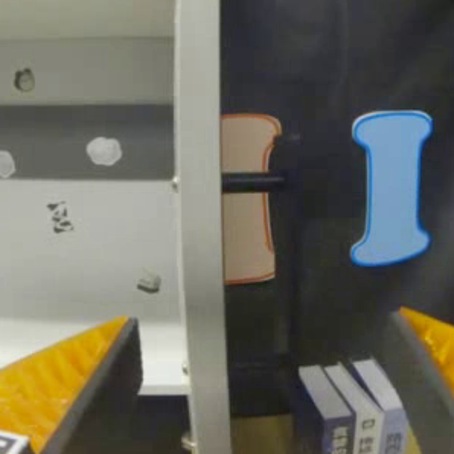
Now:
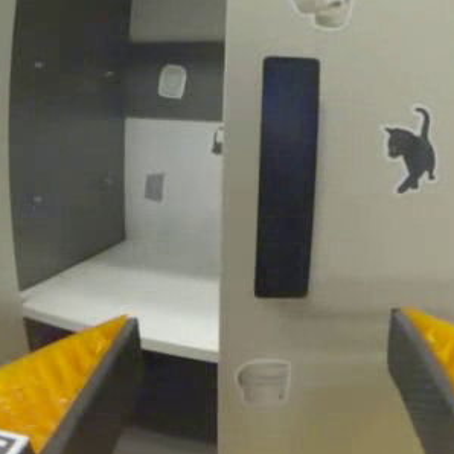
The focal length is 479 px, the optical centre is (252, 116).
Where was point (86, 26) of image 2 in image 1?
out of view
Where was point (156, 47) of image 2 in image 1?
out of view
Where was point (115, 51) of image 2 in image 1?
out of view
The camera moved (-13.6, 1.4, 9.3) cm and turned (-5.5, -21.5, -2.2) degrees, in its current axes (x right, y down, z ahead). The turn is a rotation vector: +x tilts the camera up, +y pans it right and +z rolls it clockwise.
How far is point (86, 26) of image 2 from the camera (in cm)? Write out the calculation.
In image 1: out of view, so can't triangulate
Depth ≈ 54.3 cm
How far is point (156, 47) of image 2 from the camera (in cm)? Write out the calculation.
In image 1: out of view, so can't triangulate
Depth ≈ 65.3 cm
